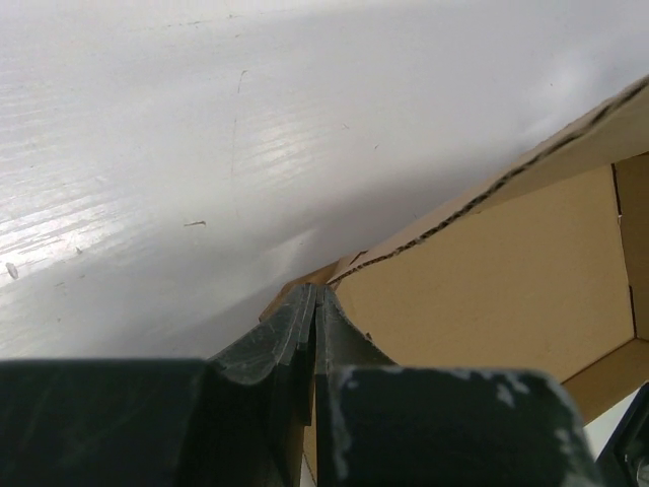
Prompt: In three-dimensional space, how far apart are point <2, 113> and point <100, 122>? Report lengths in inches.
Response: 1.2 in

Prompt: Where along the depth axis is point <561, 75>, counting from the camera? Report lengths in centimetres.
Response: 33.5 cm

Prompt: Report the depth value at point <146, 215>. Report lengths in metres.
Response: 0.157 m

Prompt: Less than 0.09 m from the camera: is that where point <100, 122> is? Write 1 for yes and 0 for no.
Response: 0

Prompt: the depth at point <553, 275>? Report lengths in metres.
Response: 0.250 m

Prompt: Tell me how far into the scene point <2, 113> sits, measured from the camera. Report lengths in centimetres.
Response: 13.5 cm

